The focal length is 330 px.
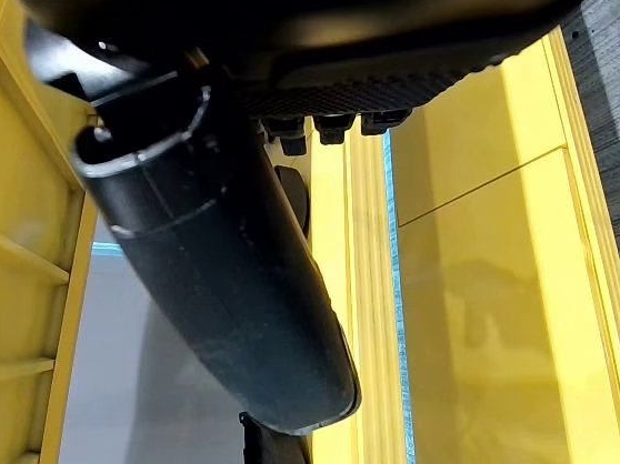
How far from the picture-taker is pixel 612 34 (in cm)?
68.5

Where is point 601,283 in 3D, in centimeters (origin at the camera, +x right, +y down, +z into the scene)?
(39.9, 7.1, 47.1)

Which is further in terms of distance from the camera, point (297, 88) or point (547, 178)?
point (547, 178)

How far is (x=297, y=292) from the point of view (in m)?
0.071

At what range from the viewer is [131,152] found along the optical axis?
52 millimetres

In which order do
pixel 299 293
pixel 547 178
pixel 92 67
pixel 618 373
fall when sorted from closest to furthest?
pixel 92 67, pixel 299 293, pixel 618 373, pixel 547 178

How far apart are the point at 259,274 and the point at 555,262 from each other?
2.001 ft

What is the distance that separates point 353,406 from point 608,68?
3.015 feet

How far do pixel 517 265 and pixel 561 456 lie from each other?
0.930ft

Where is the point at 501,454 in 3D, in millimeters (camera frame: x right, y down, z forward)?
(319, 371, 566)

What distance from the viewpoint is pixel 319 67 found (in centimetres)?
5.5

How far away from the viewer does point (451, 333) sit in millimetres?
691

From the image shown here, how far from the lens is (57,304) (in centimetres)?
56.4

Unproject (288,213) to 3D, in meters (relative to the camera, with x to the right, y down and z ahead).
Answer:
(-0.004, -0.004, 0.068)

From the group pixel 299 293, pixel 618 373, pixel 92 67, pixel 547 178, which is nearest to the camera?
pixel 92 67

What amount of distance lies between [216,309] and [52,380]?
66.7 cm

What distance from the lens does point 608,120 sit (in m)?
0.679

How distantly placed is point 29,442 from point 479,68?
760mm

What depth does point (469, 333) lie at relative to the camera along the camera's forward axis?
65.4 cm

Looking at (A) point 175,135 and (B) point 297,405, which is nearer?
(A) point 175,135

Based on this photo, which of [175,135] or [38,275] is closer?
[175,135]

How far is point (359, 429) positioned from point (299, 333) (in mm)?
284

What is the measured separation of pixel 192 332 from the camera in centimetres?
6.8
